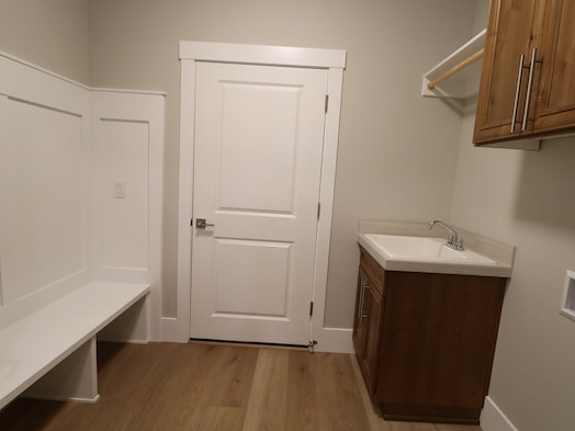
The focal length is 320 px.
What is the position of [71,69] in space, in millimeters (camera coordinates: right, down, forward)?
(-1375, -930, 2093)

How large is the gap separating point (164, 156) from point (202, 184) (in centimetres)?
33

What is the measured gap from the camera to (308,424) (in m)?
1.69

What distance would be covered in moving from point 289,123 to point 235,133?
1.25 feet

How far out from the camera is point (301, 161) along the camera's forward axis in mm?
2283

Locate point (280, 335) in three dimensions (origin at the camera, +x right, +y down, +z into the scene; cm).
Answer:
(-5, 91, 244)

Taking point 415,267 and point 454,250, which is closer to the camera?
point 415,267

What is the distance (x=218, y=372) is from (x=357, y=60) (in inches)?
89.6

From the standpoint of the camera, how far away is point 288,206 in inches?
91.7

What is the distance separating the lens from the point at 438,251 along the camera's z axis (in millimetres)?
2061

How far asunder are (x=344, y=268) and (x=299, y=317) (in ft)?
1.66

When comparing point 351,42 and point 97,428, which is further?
point 351,42

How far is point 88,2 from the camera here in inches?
86.9

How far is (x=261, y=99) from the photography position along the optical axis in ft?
7.36

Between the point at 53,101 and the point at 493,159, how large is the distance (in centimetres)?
256

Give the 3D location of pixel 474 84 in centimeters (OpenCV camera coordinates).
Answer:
(121, -84, 209)

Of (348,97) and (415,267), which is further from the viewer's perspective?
(348,97)

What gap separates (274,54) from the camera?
220 cm

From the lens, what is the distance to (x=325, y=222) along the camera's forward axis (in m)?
2.32

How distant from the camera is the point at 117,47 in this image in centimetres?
224

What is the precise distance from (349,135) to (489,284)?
4.14ft
